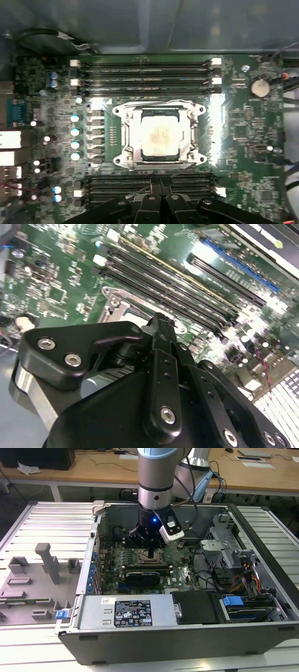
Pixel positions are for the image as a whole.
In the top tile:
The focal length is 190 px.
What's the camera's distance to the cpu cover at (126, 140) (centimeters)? approximately 20.3 cm
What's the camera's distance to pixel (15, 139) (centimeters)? approximately 17.6 cm
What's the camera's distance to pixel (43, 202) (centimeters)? approximately 20.5 cm
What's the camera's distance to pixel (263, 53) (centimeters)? approximately 20.9 cm
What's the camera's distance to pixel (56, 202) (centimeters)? approximately 20.5 cm
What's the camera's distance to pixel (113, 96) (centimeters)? approximately 20.7 cm
